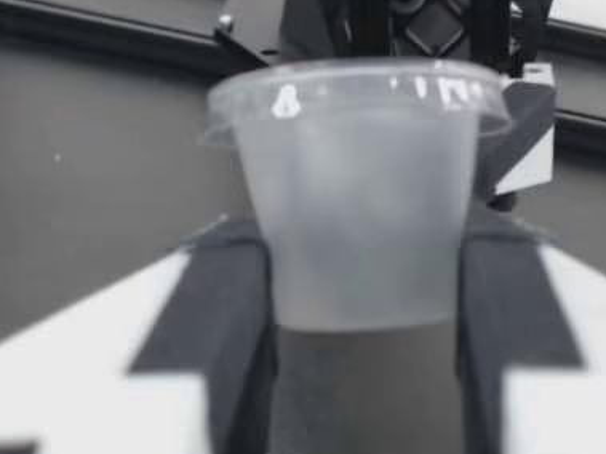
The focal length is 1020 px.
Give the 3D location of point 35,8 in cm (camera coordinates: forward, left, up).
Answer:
(64.1, 16.5, 13.5)

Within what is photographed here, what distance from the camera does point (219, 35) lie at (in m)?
0.629

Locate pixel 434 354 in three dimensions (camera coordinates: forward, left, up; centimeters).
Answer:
(43.3, -5.6, -5.4)

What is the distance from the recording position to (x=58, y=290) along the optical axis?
0.426 meters

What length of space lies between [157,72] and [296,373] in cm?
28.7

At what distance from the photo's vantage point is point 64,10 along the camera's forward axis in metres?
0.645

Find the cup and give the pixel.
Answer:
[358,199]

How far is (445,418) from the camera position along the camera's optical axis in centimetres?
39.8

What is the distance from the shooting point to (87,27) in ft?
2.101

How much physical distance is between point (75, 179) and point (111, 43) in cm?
16.5

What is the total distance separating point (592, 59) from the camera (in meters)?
0.751

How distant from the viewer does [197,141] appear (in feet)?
1.840

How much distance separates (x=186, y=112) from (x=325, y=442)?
269 millimetres

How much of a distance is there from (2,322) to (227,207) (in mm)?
141

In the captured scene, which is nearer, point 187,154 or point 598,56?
point 187,154

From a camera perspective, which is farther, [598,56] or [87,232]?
[598,56]

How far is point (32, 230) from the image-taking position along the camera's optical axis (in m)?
0.460

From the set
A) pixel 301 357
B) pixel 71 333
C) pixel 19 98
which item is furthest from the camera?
pixel 19 98
